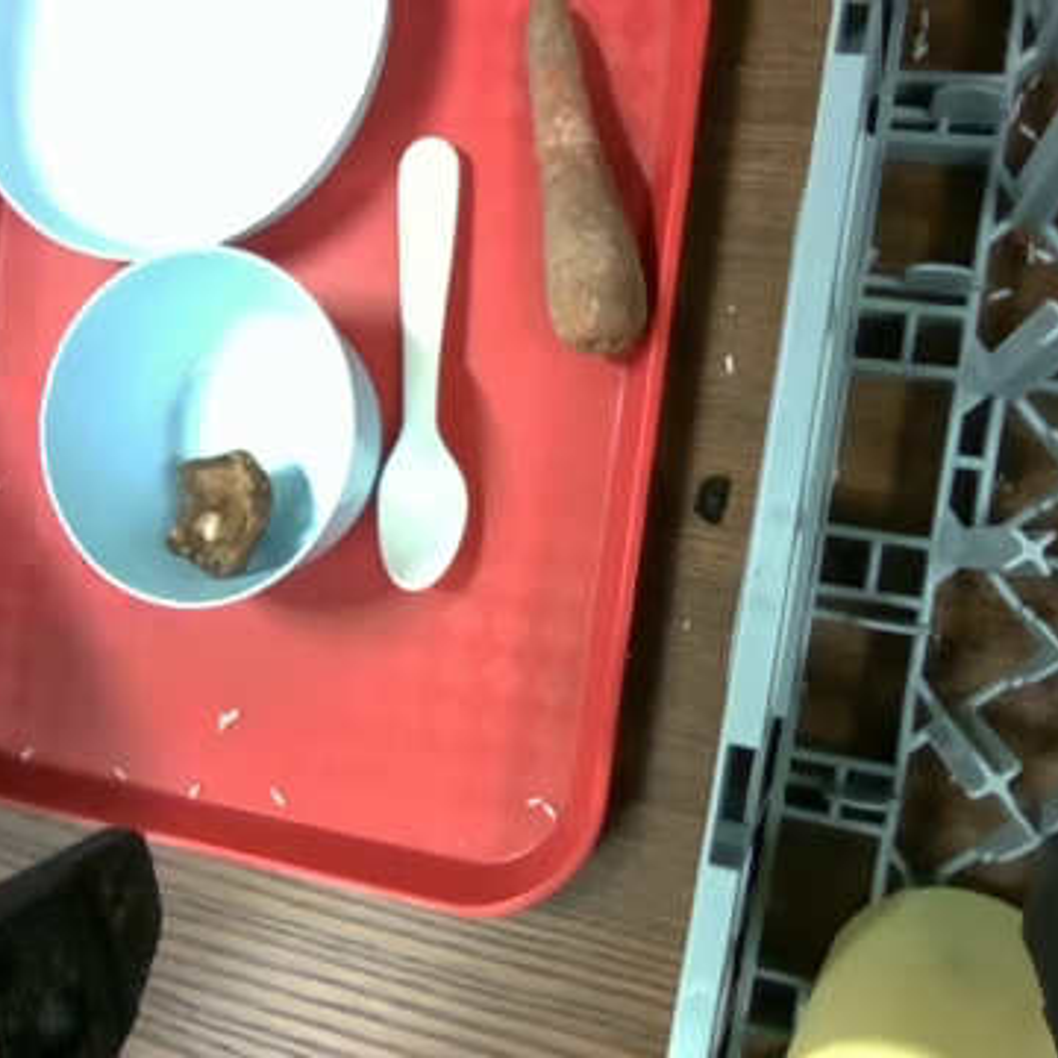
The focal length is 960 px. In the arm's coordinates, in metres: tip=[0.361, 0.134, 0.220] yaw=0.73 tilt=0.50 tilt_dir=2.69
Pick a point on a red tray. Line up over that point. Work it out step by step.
Red tray: pixel (101, 768)
Spot straight below the gripper: (733, 655)
Error right in the picture: about -0.246 m
Error up in the picture: about -0.052 m
Picture right, in the arm's axes = (cos(yaw), sin(yaw)) = (cos(0.73), sin(0.73)) = (0.745, 0.667)
Picture up, in the arm's axes = (-sin(yaw), cos(yaw)) = (-0.667, 0.745)
Move = error right * picture right + error up * picture up = -0.246 * (0.745, 0.667) + (-0.052) * (-0.667, 0.745) = (-0.149, -0.203) m
Target = tip + move = (0.361, 0.134) + (-0.149, -0.203) = (0.212, -0.069) m
Distance to move = sqrt((-0.149)^2 + (-0.203)^2) = 0.252 m
Lined up before moving (within 0.02 m)? 0.252 >= 0.02, so no
